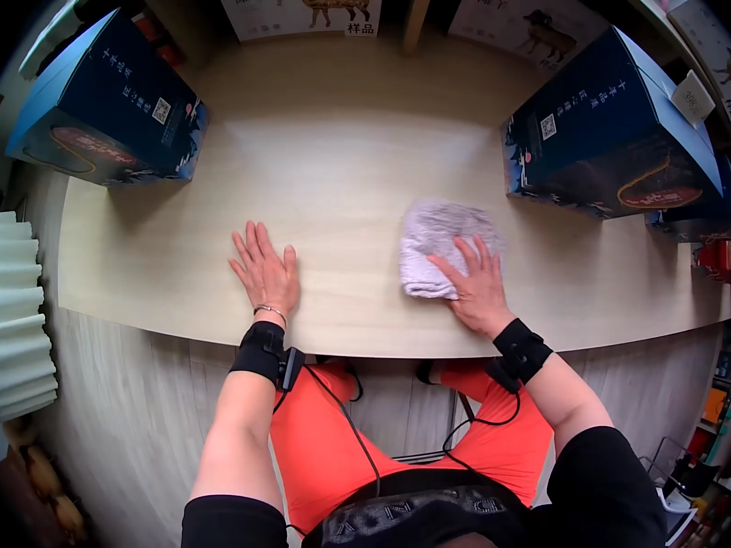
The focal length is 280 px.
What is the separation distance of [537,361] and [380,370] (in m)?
0.601

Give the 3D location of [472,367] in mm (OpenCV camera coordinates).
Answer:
(259, 227, 621)

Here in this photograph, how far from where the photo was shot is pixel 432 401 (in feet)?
2.848

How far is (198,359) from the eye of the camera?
0.847 meters

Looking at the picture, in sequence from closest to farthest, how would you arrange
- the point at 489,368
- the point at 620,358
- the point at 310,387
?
1. the point at 489,368
2. the point at 310,387
3. the point at 620,358

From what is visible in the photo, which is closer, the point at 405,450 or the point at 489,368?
the point at 489,368

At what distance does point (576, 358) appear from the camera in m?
0.877

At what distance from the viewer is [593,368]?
893mm

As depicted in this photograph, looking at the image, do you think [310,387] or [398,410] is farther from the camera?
[398,410]

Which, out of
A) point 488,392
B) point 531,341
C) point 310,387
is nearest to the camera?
point 531,341

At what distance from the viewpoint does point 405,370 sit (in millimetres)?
866

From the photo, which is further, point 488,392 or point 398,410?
point 398,410

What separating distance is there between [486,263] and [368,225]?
0.204m

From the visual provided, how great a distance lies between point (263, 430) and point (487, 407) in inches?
16.70

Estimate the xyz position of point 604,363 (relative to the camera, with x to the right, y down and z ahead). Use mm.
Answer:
(1096, 407, 887)

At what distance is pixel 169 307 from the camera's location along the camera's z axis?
444 millimetres

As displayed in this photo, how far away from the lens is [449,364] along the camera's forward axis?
0.709 metres

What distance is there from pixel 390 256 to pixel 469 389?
0.406 m

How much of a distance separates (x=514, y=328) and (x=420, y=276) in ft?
0.553

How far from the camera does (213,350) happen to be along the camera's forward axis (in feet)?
2.778

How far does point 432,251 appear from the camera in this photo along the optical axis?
441mm

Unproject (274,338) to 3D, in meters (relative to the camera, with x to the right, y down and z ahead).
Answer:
(-0.128, 0.089, 0.371)

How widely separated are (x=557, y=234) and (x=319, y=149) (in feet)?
1.613
